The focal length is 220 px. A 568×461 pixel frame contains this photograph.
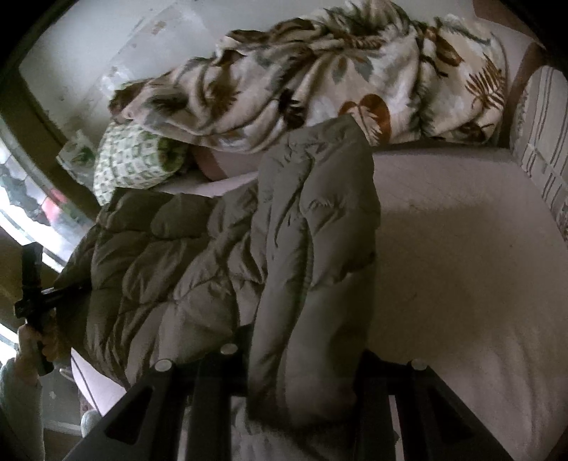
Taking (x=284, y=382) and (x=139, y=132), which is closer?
(x=284, y=382)

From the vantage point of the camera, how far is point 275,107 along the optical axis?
1.259 ft

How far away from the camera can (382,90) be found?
307 mm

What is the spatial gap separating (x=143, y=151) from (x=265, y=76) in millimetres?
347

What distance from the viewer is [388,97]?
0.309 metres

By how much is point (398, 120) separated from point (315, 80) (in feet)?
0.598

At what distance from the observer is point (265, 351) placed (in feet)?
0.251

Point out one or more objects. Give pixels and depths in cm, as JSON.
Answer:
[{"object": "leaf-print blanket", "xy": [319, 71], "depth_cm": 33.0}]

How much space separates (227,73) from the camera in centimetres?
39.3

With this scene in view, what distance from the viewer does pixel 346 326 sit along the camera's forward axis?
0.072 meters

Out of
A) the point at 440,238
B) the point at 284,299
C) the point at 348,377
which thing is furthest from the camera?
the point at 440,238

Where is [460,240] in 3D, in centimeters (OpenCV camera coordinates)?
(26.5, -1.3, 25.7)

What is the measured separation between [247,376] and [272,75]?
0.503m

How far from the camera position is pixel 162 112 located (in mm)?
383

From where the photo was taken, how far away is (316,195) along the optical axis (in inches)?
4.08

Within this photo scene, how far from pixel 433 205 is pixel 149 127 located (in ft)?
2.113

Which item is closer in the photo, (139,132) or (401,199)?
(401,199)

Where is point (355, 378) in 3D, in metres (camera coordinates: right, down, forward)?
(0.024, 0.045, 0.063)
